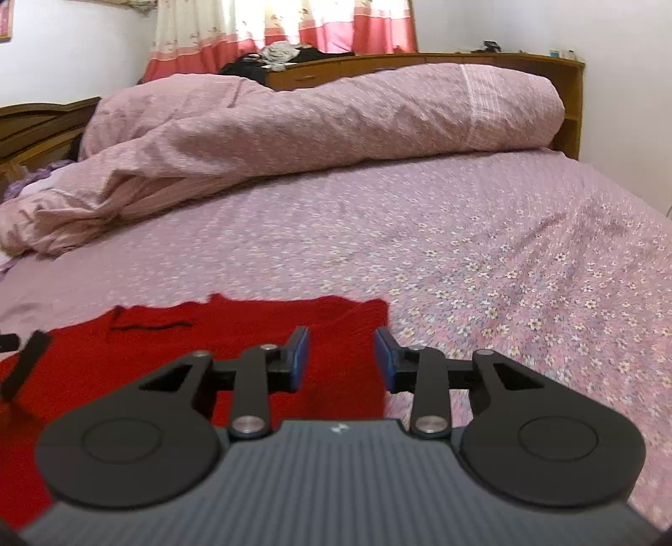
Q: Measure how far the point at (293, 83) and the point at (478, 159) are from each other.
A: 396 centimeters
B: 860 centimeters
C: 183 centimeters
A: C
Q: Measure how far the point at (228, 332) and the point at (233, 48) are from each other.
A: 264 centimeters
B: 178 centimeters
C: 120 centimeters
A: A
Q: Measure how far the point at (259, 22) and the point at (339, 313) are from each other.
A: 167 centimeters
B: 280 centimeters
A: B
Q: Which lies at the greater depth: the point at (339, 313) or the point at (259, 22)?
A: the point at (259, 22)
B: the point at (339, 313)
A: A
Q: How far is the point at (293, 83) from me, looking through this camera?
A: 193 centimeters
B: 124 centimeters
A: A
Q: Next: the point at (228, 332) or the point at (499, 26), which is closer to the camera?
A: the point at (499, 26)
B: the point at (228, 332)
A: B
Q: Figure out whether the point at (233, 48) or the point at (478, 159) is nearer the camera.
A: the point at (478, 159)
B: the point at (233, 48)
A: A
